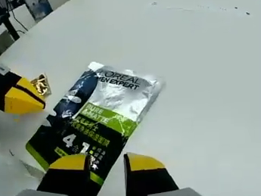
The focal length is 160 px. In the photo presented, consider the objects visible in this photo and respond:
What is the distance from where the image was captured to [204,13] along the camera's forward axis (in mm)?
266

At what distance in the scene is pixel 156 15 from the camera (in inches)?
11.76

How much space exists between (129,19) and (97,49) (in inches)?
4.40

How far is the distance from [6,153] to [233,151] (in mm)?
272

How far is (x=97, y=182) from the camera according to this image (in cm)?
12.8

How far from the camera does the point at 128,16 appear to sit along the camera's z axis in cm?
32.4

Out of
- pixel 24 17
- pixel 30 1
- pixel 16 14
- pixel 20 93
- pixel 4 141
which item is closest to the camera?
pixel 20 93

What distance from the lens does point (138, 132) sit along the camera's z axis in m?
0.155

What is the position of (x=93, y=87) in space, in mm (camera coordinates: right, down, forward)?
(-49, -13, 206)

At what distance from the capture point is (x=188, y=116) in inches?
6.03

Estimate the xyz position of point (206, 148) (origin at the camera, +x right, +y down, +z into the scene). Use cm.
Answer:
(6.9, 4.6, 12.9)

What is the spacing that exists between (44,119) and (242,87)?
0.820ft

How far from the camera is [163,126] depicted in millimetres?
153

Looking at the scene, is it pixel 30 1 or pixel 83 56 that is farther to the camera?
pixel 30 1

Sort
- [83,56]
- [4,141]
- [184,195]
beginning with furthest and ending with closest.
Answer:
[83,56], [4,141], [184,195]

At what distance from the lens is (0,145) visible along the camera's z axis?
177mm

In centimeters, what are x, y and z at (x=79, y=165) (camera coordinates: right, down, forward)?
(-2.9, 4.1, 8.6)

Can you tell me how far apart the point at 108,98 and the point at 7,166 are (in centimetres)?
16.9

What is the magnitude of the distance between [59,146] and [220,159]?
0.536ft

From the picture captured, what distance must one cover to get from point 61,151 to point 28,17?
211.9 cm

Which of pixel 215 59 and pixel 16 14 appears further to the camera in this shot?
pixel 16 14

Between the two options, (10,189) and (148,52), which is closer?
(10,189)

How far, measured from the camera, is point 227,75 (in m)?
0.169
